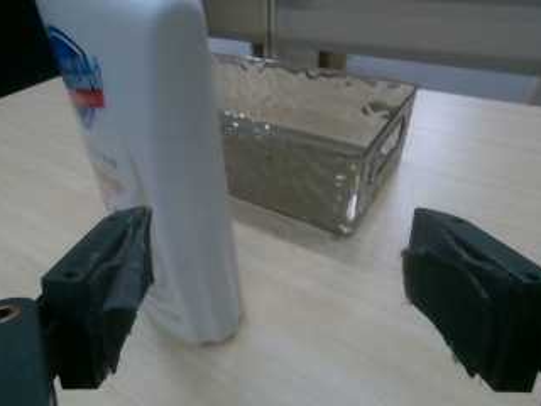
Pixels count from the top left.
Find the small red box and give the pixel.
I can't tell, because I don't see any small red box.
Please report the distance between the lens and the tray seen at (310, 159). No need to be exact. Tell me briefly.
Somewhere near 266 millimetres.
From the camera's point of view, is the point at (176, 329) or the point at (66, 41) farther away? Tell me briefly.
It would be the point at (176, 329).
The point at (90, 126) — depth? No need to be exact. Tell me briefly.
Maybe 169 millimetres.
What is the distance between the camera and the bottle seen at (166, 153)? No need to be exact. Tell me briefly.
The depth is 148 millimetres.
